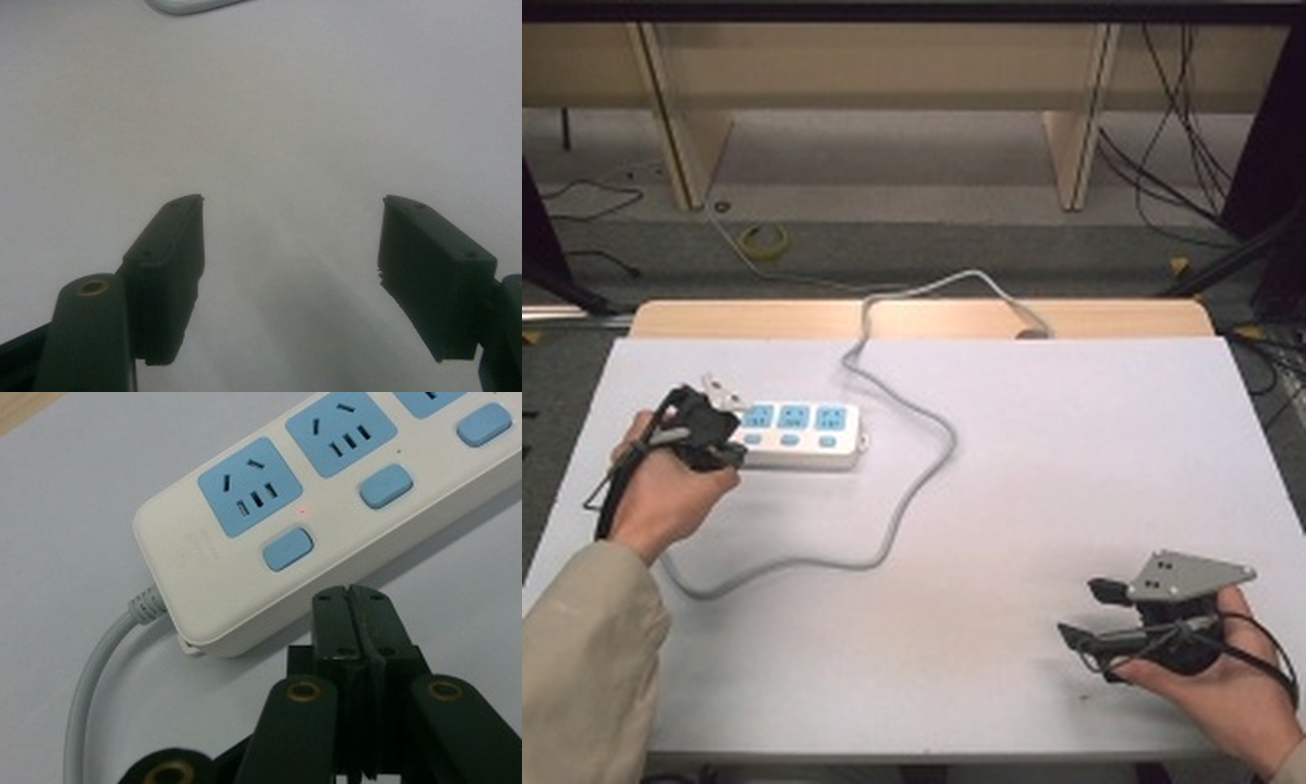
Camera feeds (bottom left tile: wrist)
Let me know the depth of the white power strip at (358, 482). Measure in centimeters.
It's 15.5 centimeters away.

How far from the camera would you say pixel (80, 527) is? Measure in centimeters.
Somewhere near 23.1 centimeters.

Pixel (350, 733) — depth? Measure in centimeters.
It's about 7.8 centimeters away.

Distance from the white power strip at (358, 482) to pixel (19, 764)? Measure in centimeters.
The distance is about 18.6 centimeters.

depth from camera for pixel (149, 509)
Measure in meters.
Around 0.182 meters.

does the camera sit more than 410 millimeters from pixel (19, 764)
no

